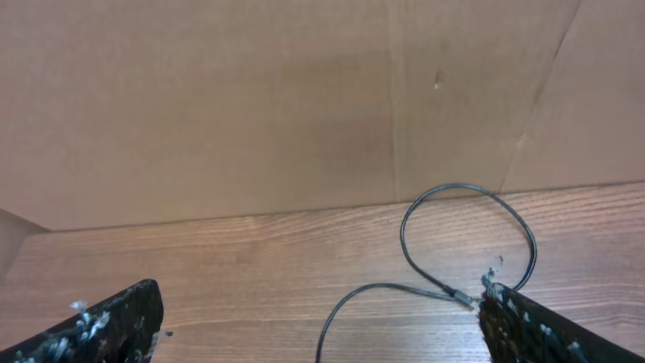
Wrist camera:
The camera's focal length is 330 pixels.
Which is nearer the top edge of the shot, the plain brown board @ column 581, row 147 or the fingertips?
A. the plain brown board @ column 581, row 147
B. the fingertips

A.

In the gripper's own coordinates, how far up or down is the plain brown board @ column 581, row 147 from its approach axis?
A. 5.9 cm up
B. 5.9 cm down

B.

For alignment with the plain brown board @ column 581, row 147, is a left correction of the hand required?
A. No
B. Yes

A.

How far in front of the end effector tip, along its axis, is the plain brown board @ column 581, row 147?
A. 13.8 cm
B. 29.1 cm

B.

